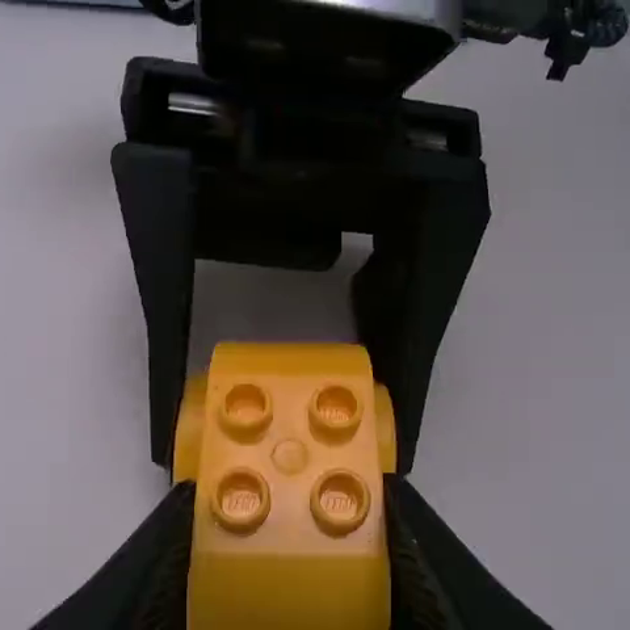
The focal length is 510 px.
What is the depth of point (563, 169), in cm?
27.9
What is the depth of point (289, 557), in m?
0.080
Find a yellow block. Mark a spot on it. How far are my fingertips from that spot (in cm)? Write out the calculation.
Where the fingertips would meet: at (292, 506), depth ≈ 9.5 cm
Yellow block: at (294, 439), depth ≈ 9.1 cm
Ahead = object depth - fingertip depth = 9.1 - 9.5 = -0.4 cm
Right of the fingertips ≈ 0.0 cm
Down from the fingertips ≈ -1.3 cm
Straight-line distance = √(ahead² + right² + down²) = √((-0.4)² + 0.0² + (-1.3)²) = 1.4 cm
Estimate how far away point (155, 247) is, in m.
0.125
